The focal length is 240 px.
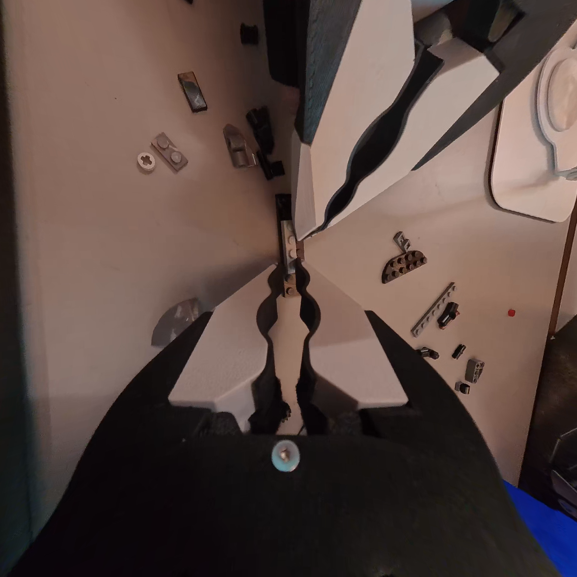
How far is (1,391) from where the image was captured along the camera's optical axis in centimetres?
10.2

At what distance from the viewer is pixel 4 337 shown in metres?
0.102

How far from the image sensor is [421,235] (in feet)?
0.664

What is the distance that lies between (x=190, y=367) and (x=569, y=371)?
452 millimetres

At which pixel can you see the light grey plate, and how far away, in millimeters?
[288, 245], 151 millimeters

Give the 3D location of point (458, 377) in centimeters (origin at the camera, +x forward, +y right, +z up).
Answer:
(25.0, 17.5, -9.2)

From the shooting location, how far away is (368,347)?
0.079 m

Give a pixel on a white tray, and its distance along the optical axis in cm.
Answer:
(530, 140), 23.9 cm

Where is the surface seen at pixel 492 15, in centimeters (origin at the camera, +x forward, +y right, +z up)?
(7.1, 6.0, 8.1)

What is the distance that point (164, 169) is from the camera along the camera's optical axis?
124mm

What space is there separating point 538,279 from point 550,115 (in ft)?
0.564

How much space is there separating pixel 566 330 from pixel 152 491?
0.483 m

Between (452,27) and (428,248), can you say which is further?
(428,248)

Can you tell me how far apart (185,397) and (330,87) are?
0.330 ft

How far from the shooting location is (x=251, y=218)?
0.145 meters

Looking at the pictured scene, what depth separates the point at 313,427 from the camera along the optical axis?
0.179 meters

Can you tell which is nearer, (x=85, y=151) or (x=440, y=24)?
(x=440, y=24)

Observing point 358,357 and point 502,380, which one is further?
point 502,380

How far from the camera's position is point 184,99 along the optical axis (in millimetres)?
123
